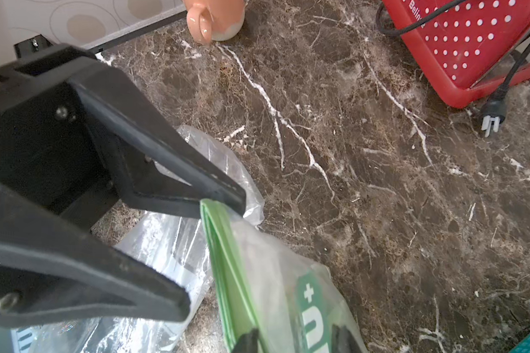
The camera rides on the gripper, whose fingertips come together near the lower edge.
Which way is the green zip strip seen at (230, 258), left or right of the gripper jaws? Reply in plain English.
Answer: Horizontally, the green zip strip seen at (230, 258) is offset from the gripper to the left.
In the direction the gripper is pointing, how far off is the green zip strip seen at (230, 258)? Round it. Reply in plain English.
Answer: Projected onto the approach axis, the distance from the fingertips to the green zip strip seen at (230, 258) comes to 0.02 metres.
